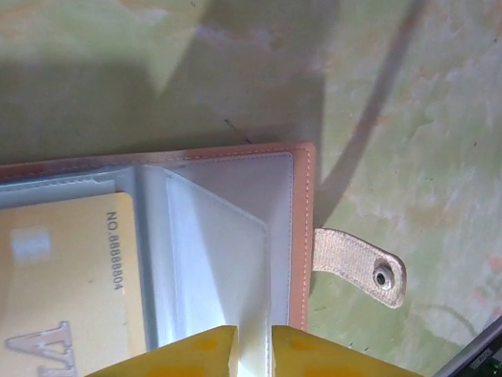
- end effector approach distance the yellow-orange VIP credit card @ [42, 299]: 6 millimeters
